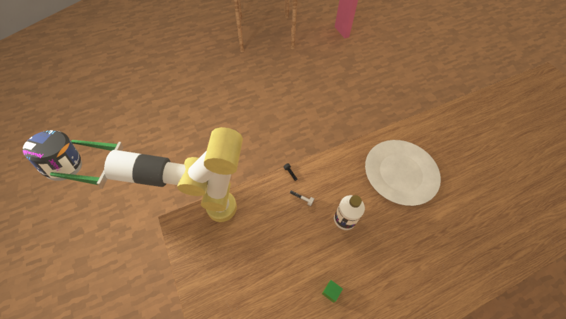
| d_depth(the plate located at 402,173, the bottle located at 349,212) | 18.6 cm. |
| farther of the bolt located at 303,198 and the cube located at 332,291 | The bolt. |
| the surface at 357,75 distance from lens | 210.4 cm. |
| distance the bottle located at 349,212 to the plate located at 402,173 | 30.1 cm. |
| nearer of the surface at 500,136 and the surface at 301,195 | The surface at 301,195. |
